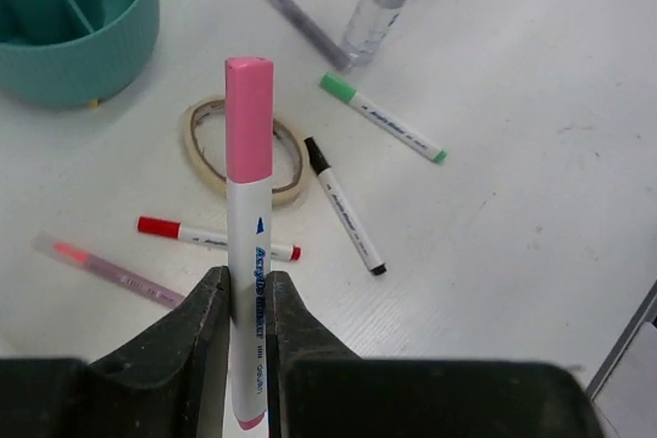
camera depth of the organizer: 31.1 centimetres.
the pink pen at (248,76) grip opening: 1.1 centimetres.
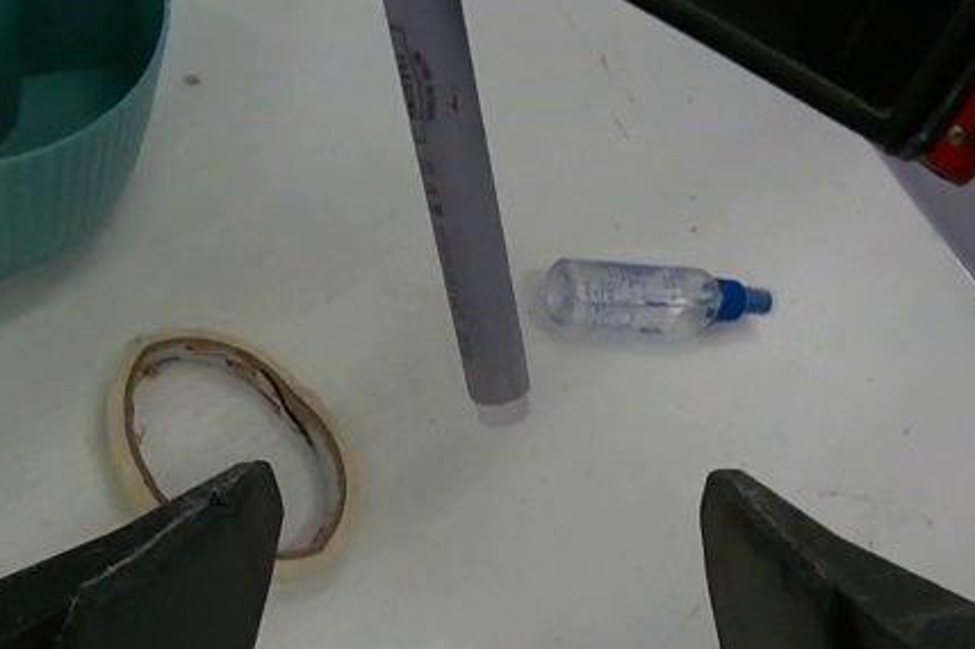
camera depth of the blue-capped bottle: 43.2 centimetres.
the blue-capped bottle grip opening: 3.6 centimetres.
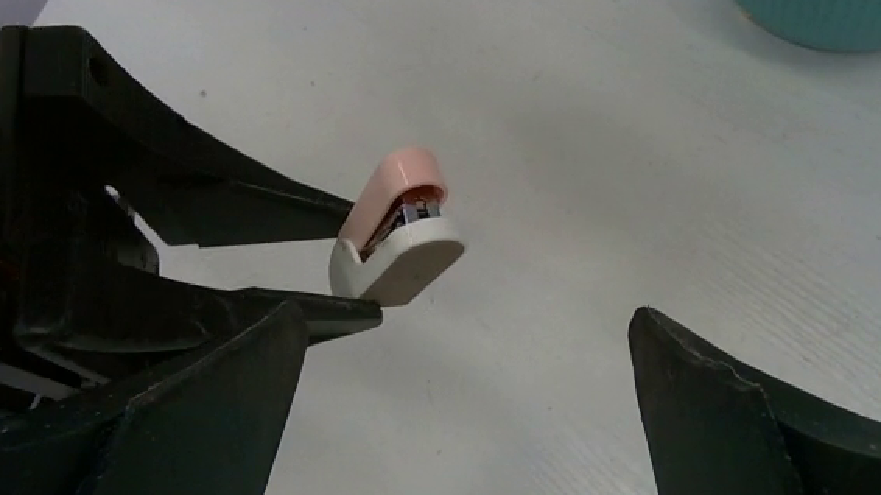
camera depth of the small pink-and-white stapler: 20.2 centimetres.
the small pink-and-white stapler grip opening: 4.1 centimetres.
